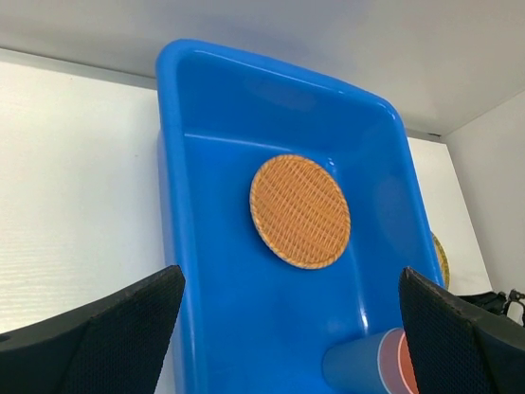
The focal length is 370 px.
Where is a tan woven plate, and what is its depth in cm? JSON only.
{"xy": [299, 210], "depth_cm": 55.6}
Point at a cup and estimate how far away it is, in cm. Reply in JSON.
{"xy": [365, 365], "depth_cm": 45.4}
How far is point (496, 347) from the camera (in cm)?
7.3
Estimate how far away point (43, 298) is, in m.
0.38
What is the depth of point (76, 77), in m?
0.47
